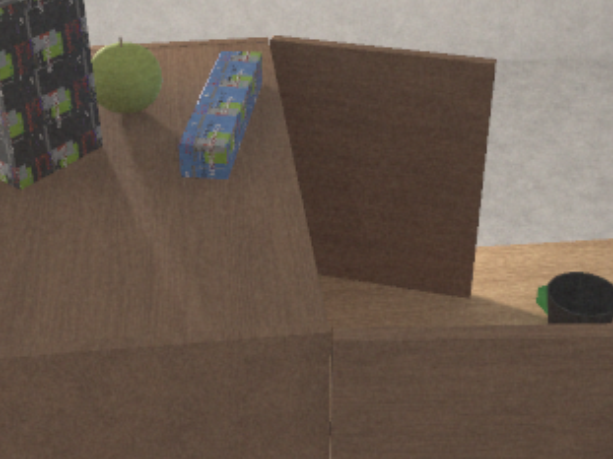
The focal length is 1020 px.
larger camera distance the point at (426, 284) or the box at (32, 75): point at (426, 284)
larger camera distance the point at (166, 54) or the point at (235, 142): point at (166, 54)
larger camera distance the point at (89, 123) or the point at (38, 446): point at (89, 123)
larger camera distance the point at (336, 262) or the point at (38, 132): point at (336, 262)
